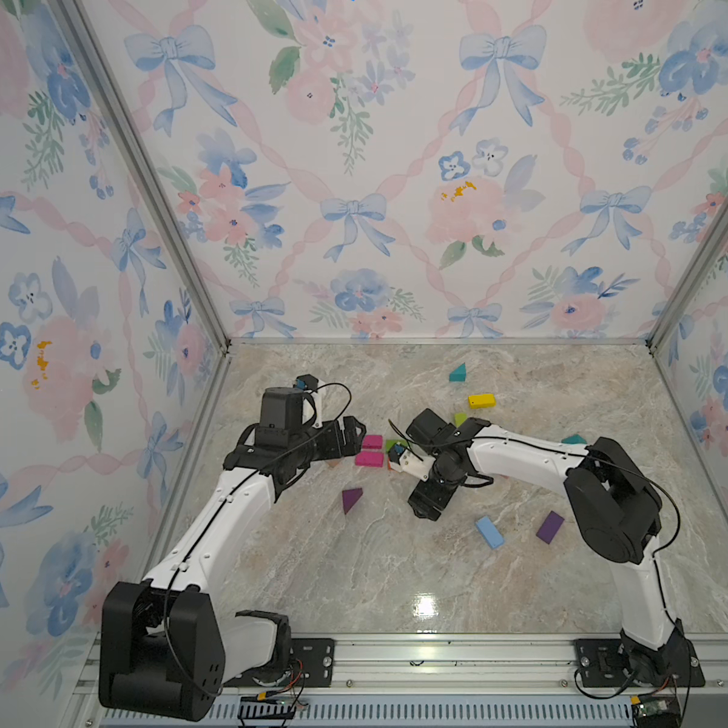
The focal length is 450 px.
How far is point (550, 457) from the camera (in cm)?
58.7
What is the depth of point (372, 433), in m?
1.047
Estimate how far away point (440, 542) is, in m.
0.890
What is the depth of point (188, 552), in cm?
45.9
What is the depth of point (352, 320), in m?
1.216
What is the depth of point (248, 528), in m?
0.531
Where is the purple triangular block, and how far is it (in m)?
(349, 496), 0.942 m
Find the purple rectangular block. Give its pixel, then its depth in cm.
(549, 529), 90.4 cm
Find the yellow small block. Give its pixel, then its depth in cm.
(476, 402), 109.8 cm
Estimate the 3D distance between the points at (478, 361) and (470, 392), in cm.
10.7
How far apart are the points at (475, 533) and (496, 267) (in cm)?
61.7
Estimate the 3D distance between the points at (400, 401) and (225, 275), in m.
0.525
